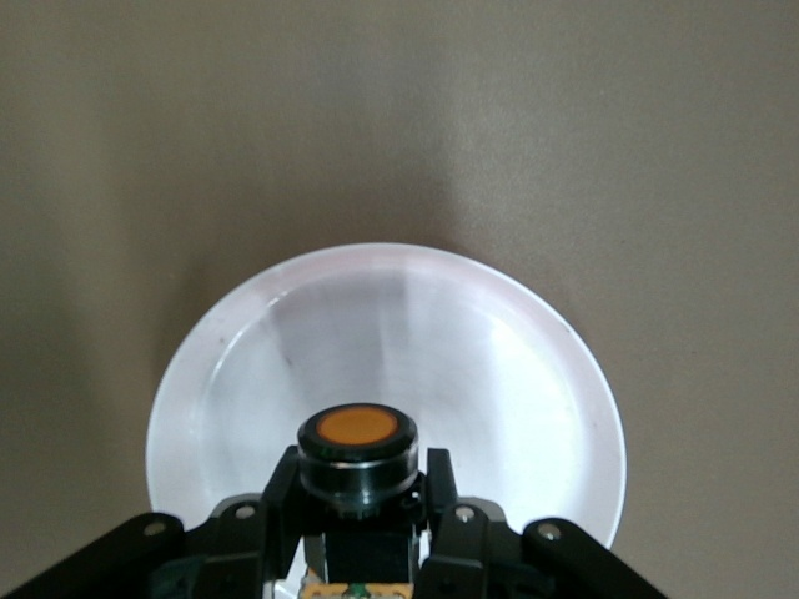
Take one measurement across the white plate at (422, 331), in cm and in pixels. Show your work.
Physical size ≈ 16.9 cm
Edge pixels: (163, 379), (613, 400)
Size in the image = √((613 - 163)² + (400 - 379)²) = 450 px
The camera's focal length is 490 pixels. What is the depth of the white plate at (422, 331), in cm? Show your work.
Depth = focal length · physical size / size in the image = 490 · 16.9 / 450 = 18.4 cm
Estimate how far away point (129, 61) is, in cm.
17.6
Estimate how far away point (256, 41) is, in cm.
17.4
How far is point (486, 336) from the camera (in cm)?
18.5
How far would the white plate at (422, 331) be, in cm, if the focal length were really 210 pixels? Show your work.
Depth = focal length · physical size / size in the image = 210 · 16.9 / 450 = 7.9 cm
